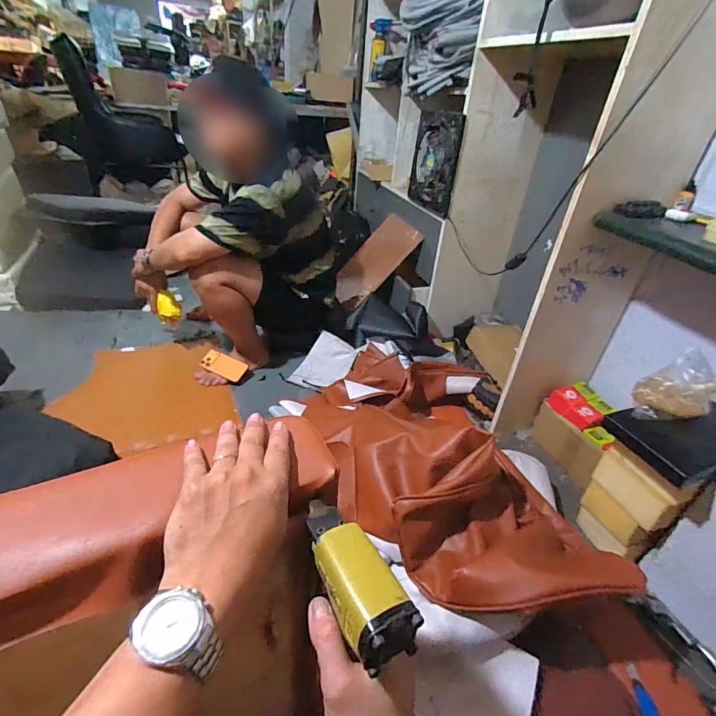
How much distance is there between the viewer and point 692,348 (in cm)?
85.6

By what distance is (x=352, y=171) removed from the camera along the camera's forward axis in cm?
200.9

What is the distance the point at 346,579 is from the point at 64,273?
83.31 inches

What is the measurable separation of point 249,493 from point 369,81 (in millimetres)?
1906

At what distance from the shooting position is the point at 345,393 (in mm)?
1163

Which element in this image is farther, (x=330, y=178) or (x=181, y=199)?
(x=330, y=178)

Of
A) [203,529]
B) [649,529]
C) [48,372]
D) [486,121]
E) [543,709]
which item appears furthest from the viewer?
[48,372]

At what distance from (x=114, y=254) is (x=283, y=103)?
1189 millimetres

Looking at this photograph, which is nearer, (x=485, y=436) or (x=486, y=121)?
(x=485, y=436)

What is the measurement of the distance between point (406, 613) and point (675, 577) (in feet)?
2.71

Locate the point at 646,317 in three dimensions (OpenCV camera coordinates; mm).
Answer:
(716, -100, 987)

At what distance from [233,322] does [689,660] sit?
1.26 m

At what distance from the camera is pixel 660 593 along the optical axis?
0.80 metres

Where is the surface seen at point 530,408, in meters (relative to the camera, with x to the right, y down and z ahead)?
(0.523, 0.152, 1.205)

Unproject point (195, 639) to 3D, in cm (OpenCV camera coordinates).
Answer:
(-10.3, 17.9, 25.3)

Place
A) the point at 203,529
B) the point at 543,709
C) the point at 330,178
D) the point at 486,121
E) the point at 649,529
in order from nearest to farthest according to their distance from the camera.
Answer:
the point at 203,529
the point at 543,709
the point at 649,529
the point at 486,121
the point at 330,178

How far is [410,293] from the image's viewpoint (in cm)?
142.8

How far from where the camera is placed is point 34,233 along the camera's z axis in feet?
5.54

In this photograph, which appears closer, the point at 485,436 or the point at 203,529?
the point at 203,529

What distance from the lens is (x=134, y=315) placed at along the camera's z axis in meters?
1.55

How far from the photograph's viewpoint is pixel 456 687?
0.67 meters

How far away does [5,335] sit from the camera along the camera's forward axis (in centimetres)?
134.0

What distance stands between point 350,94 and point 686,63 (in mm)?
1611
